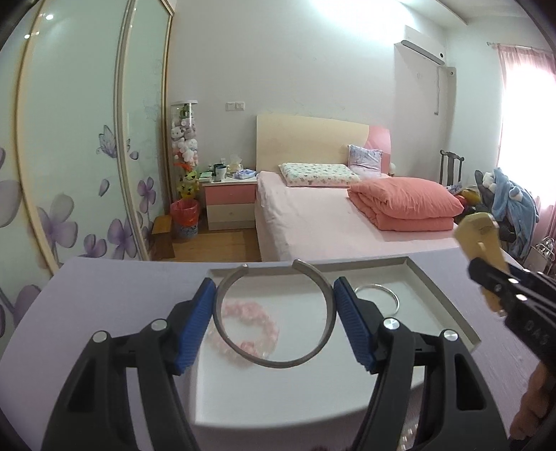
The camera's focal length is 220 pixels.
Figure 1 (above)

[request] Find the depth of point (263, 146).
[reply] 1.97 m
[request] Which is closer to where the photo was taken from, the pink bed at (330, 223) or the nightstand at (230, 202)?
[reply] the pink bed
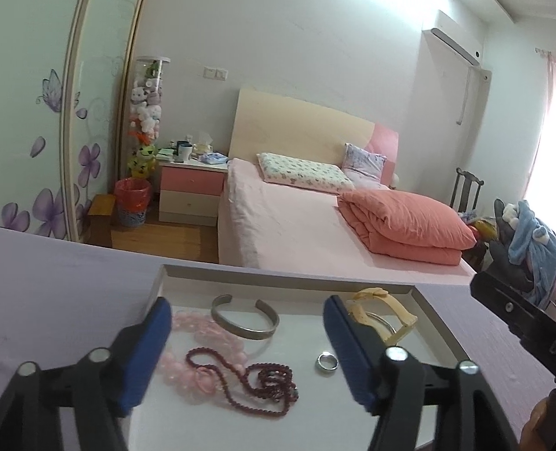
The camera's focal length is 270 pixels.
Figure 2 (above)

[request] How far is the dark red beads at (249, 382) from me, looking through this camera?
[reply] 0.19 m
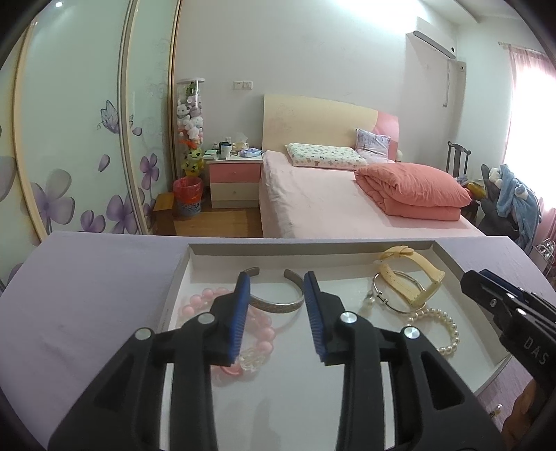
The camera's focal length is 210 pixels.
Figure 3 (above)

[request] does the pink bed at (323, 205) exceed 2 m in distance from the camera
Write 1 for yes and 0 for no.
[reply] 0
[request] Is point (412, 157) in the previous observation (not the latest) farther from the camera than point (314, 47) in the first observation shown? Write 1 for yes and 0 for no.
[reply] 1
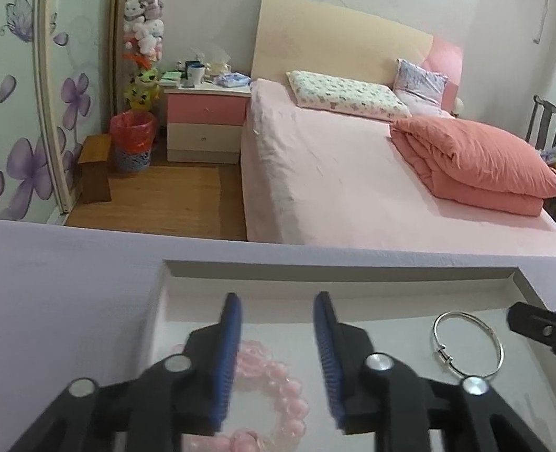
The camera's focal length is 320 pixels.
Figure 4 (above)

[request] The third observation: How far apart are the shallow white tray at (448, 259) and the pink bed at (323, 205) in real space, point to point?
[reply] 0.89 m
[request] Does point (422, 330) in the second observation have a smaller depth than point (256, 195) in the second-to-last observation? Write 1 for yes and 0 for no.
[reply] 1
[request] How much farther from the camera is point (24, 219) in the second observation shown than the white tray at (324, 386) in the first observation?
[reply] 0.57 m
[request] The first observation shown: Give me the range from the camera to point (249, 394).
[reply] 0.16 m
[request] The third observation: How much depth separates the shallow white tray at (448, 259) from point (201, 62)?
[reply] 1.24 m
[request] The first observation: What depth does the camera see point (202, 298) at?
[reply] 0.10 m
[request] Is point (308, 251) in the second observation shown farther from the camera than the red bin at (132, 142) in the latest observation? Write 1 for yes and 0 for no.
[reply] 0
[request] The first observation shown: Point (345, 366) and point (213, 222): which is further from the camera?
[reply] point (213, 222)
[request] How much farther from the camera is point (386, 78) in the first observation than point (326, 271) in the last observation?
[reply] 1.64 m
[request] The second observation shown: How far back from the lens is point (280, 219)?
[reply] 1.28 m
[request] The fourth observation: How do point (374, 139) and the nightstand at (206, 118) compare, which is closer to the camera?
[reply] point (374, 139)
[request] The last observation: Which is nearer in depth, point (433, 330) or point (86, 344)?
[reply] point (86, 344)
